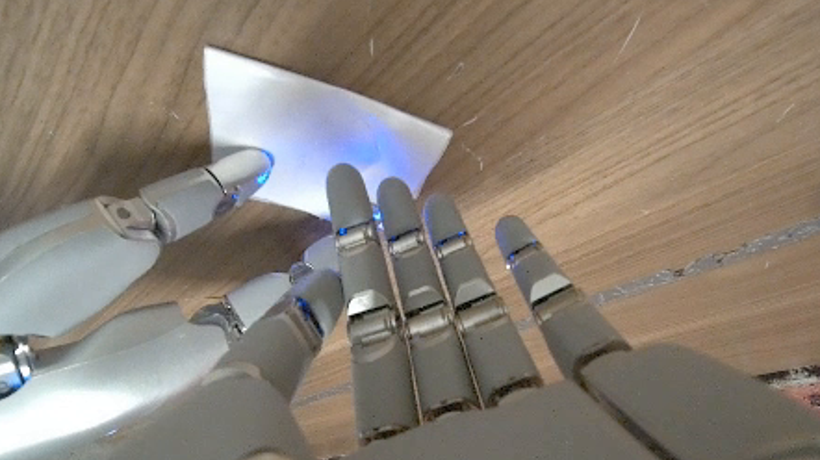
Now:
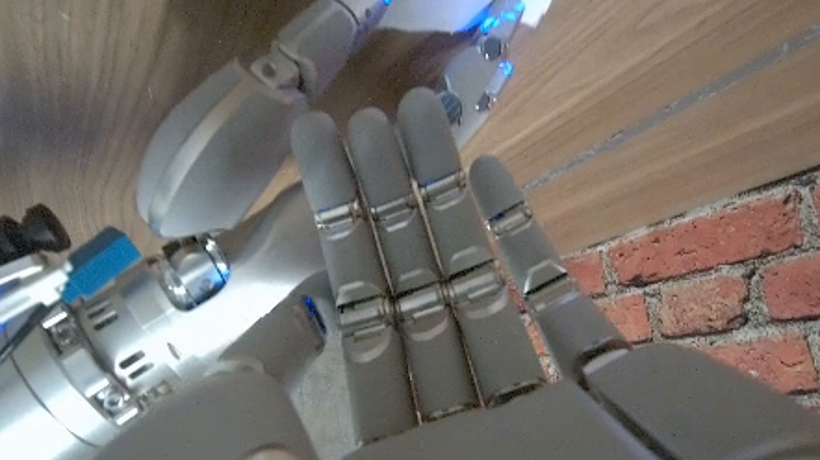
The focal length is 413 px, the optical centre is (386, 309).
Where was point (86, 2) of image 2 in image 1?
[15, 135]
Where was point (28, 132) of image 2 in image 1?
out of view
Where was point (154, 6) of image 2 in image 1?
[76, 152]
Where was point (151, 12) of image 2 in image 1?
[72, 154]
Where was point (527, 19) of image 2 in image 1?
hidden
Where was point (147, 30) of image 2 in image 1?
[67, 166]
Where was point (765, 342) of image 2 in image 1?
out of view
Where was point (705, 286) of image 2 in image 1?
out of view
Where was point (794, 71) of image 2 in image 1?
[611, 316]
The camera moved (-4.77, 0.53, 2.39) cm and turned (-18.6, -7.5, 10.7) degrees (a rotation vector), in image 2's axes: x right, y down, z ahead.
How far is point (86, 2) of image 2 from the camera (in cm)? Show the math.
Match in image 1: (15, 135)
Lens distortion: small, but non-square pixels can throw off triangulation
Depth by eye ≈ 16.2 cm
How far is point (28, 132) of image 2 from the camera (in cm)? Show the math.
Match in image 1: out of view, so can't triangulate
Depth by eye ≈ 22.5 cm
